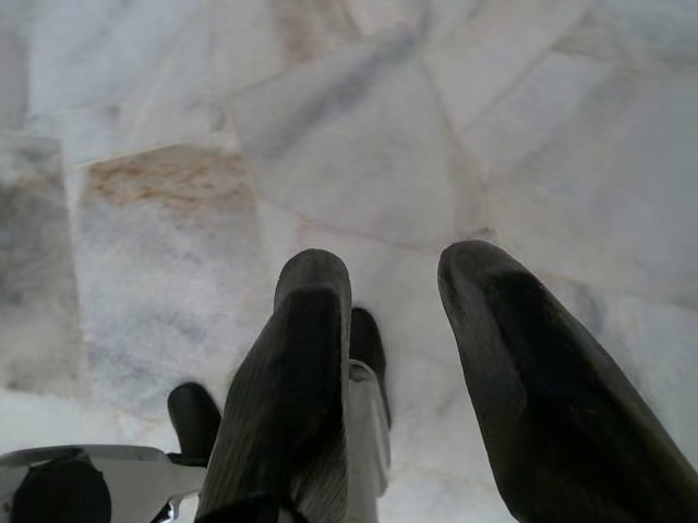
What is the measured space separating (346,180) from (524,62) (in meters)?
0.317

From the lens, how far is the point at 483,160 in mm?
653

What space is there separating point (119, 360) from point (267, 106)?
17.99 inches

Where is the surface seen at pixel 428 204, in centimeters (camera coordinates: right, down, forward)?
(11.8, -7.9, 65.7)

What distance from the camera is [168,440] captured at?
67.7 cm

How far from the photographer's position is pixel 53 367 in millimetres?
699

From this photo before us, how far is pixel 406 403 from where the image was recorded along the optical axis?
0.643 meters

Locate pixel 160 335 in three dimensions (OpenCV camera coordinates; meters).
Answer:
(-0.289, 0.120, 0.684)

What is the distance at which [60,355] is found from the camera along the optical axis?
699mm

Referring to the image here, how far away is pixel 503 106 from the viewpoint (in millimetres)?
656

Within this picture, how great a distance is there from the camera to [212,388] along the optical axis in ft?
2.225

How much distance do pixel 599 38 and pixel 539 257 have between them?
1.106 ft

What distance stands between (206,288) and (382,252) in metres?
0.274

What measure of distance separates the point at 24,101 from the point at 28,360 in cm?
42.9

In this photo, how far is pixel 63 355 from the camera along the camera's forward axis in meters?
0.699

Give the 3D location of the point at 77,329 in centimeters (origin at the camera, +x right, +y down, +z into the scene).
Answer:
(-42.6, 11.4, 69.8)

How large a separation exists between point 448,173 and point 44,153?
2.140 feet

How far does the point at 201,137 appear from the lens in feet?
2.280
